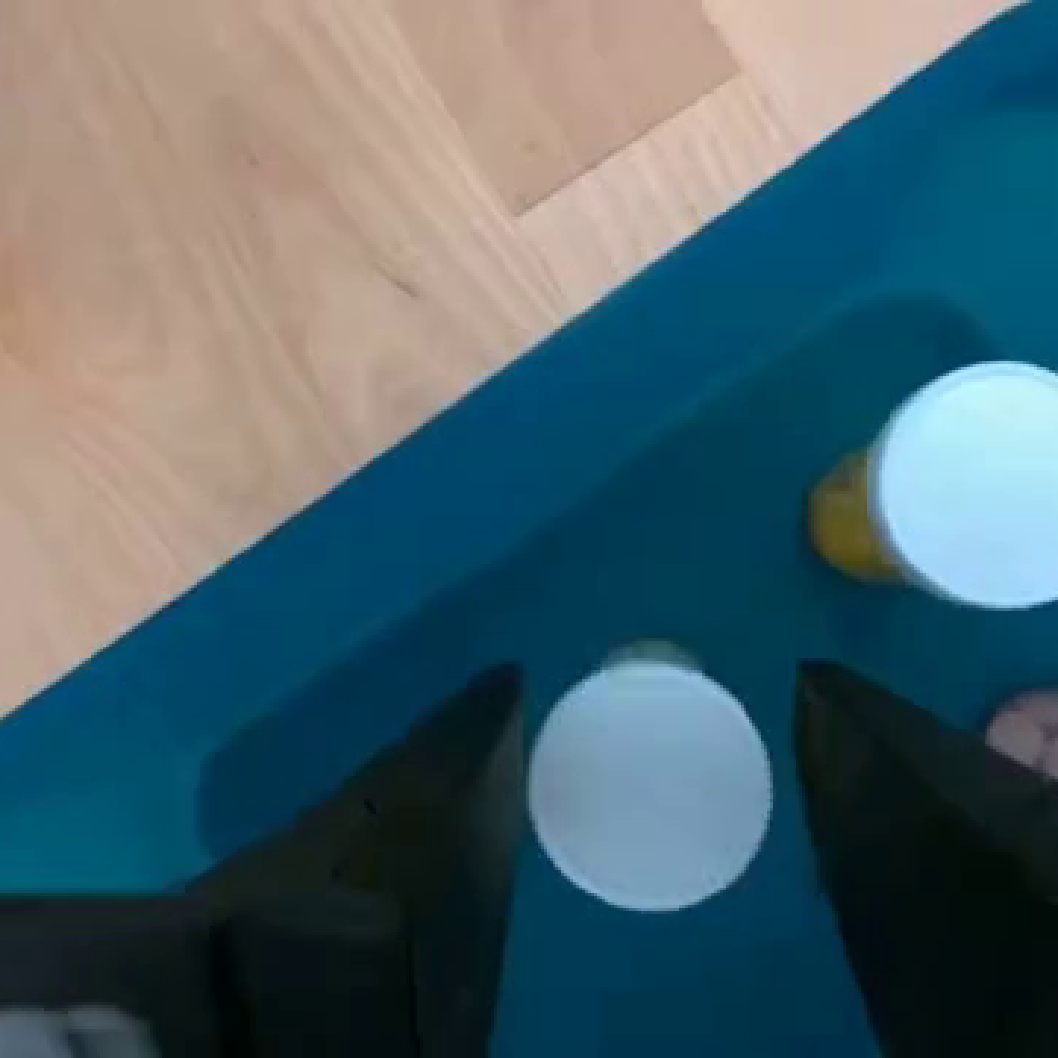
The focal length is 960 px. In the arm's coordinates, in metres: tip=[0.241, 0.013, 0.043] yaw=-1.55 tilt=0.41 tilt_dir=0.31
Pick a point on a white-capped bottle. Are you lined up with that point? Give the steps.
White-capped bottle: pixel (648, 780)
Spot straight below the gripper: (658, 695)
Error right in the image ≈ 0.000 m
Error up in the image ≈ -0.007 m
Image right, in the arm's axes = (cos(yaw), sin(yaw)) = (cos(-1.55), sin(-1.55)) = (0.021, -1.000)
Image up, in the arm's axes = (-sin(yaw), cos(yaw)) = (1.000, 0.021)
Move = error right × image right + error up × image up = 0.000 × (0.021, -1.000) + (-0.007) × (1.000, 0.021) = (-0.007, 0.000) m
New position = tip + move = (0.241, 0.013) + (-0.007, 0.000) = (0.234, 0.013) m
Distance to move = √((-0.007)² + 0.000²) = 0.007 m
Lined up (within 0.02 m)? 0.007 < 0.02, so yes
